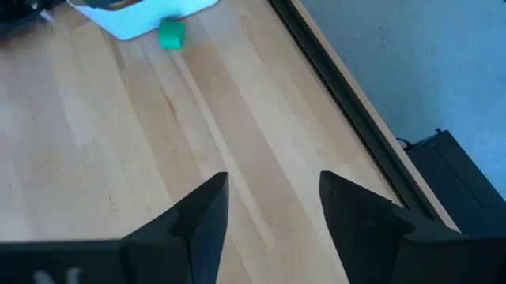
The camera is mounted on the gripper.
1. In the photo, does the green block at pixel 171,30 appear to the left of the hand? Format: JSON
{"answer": true}
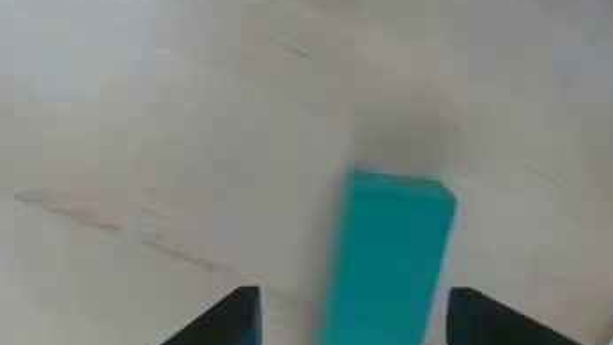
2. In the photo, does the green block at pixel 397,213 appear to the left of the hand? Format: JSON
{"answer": false}
